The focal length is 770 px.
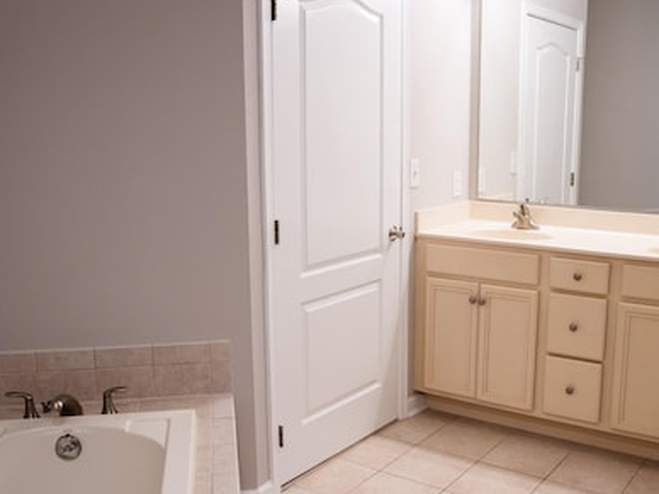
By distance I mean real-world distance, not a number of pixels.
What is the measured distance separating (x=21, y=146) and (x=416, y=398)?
217cm

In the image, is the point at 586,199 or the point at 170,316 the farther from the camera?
the point at 586,199

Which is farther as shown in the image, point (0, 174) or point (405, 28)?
point (405, 28)

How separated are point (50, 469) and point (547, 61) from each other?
2.84 meters

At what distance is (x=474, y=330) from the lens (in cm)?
351

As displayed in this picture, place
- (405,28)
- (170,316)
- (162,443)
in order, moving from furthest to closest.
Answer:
1. (405,28)
2. (170,316)
3. (162,443)

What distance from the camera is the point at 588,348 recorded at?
3213 mm

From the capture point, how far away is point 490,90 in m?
3.89

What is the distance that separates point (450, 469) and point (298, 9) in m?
1.93

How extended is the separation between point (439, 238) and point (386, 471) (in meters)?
1.08

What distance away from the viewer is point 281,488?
9.76ft

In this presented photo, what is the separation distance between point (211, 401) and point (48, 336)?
22.7 inches

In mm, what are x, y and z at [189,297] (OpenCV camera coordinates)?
(-480, 176, 2669)

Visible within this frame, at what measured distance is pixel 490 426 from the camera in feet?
11.9

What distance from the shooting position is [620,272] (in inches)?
122

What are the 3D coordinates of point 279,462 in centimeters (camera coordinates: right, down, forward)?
(-19, 82, 294)

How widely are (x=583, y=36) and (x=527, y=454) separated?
76.9 inches

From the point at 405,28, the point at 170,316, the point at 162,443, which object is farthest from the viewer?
the point at 405,28

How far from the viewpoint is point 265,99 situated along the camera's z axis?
271 cm

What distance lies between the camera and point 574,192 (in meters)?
3.69

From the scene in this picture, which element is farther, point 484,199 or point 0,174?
point 484,199

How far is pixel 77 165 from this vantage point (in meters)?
2.53

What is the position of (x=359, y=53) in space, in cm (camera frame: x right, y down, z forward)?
(12, -79, 315)
